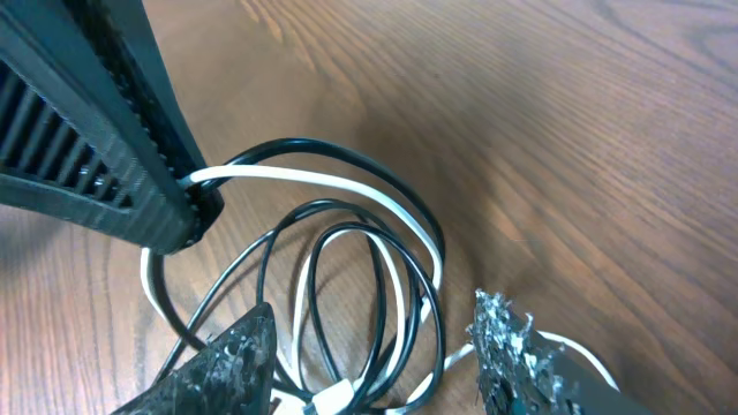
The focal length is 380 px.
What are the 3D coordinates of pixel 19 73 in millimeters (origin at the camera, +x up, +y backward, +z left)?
(27, -77, 71)

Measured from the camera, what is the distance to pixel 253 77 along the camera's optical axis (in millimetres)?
388

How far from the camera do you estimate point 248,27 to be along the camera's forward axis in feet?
1.449

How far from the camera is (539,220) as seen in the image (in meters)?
0.245

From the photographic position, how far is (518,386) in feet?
0.239

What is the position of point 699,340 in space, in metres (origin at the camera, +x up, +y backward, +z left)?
(-0.070, -0.193, -0.174)

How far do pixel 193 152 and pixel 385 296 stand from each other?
163 mm

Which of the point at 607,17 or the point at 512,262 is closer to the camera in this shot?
the point at 512,262

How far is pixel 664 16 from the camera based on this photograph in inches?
12.44

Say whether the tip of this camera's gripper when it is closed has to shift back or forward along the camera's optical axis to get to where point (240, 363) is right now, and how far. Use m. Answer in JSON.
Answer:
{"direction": "back", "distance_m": 0.021}

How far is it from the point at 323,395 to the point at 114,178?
165 mm

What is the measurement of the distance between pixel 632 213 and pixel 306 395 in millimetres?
229

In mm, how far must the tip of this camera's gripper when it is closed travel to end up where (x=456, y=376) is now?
138

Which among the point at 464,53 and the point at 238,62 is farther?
the point at 238,62

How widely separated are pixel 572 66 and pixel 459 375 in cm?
26.3

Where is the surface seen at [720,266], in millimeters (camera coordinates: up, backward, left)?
(-34, -209, -200)

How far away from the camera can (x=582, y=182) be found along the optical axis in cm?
25.3

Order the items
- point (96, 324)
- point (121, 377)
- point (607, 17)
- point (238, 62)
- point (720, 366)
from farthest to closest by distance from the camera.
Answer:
point (238, 62) > point (607, 17) > point (96, 324) > point (121, 377) > point (720, 366)

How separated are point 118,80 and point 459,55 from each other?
30.8cm

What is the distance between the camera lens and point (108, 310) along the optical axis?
276 millimetres

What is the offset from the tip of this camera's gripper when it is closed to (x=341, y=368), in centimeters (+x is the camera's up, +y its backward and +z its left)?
(-6.2, -12.7, 1.4)

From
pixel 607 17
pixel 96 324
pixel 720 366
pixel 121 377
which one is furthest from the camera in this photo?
pixel 607 17

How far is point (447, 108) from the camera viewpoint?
12.26 inches

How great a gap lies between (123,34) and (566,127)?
0.281 meters

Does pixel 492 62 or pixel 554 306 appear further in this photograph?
pixel 492 62

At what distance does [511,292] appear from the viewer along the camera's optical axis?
225 mm

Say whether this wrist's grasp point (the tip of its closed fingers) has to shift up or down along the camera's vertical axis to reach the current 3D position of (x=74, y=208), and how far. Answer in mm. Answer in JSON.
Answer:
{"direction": "up", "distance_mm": 34}
